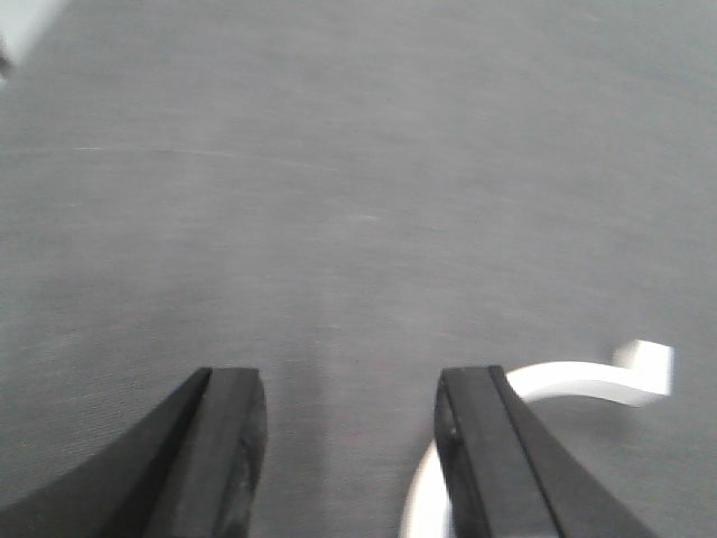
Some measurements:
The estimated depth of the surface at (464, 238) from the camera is 31.0 centimeters.
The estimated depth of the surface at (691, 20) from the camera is 48.5 centimeters.
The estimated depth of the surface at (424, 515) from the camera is 21.1 centimeters.
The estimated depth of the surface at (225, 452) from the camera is 8.2 centimeters.
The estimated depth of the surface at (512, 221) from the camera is 32.2 centimeters.
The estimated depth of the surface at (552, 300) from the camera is 29.1 centimeters.
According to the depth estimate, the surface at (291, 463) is 23.0 centimeters from the camera.
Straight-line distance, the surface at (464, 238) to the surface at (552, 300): 5.6 centimeters.
